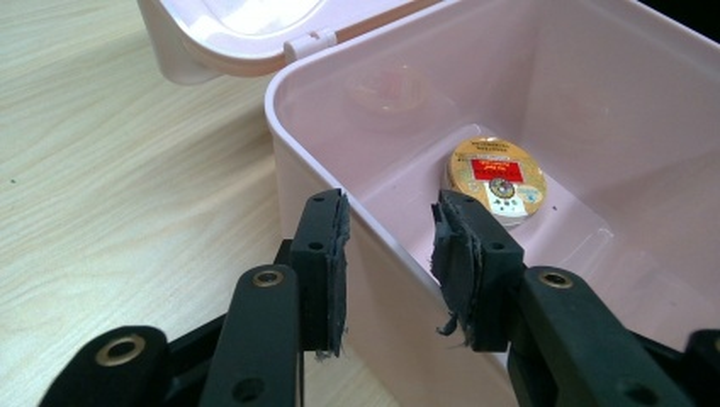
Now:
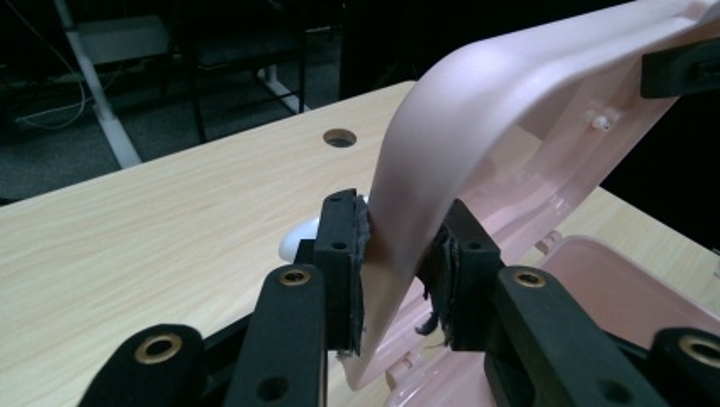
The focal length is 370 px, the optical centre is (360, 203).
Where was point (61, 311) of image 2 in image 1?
out of view
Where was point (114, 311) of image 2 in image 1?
out of view
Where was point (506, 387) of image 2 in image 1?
on the gripper
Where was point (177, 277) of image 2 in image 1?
[50, 82]
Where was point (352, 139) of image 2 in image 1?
out of view
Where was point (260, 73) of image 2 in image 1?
out of view
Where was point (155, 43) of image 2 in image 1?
out of view
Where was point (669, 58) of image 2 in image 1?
out of view
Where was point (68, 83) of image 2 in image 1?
out of view
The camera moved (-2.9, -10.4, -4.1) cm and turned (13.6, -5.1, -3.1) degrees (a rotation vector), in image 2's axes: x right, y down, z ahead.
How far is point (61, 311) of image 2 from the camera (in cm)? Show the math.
In image 1: out of view, so can't triangulate
Estimated depth ≈ 31.6 cm
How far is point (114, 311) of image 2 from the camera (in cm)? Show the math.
In image 1: out of view, so can't triangulate
Estimated depth ≈ 32.1 cm
